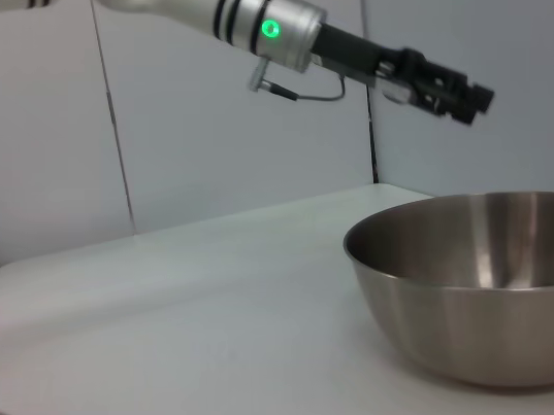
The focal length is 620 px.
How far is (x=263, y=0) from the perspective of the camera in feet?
1.602

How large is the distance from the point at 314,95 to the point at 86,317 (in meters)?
0.507

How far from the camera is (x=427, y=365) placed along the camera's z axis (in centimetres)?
43.1

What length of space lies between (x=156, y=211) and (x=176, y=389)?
1.554 ft

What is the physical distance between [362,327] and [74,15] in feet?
1.835

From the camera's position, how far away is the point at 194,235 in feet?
2.863

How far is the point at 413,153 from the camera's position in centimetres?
93.5

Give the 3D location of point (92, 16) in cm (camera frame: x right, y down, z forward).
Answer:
(-24.2, -25.0, 82.0)

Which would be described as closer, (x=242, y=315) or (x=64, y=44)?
(x=242, y=315)

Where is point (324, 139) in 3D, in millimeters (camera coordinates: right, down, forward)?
(76, -109, 992)

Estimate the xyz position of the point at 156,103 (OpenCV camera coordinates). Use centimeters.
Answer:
(-17.0, -14.7, 87.6)

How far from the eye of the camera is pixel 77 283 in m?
0.729

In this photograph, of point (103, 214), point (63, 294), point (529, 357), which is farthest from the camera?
point (103, 214)

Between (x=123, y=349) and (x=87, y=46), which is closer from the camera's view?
(x=123, y=349)

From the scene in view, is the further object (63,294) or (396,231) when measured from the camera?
(63,294)

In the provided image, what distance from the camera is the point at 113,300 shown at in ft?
2.178

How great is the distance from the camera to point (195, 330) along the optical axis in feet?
1.864

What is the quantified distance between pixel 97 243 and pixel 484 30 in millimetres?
581

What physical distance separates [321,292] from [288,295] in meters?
0.033

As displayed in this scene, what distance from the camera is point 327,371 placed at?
18.51 inches

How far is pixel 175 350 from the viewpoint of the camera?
0.530 metres

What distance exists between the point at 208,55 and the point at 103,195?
24.8cm

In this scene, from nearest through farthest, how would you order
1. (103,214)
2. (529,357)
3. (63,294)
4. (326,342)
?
(529,357)
(326,342)
(63,294)
(103,214)
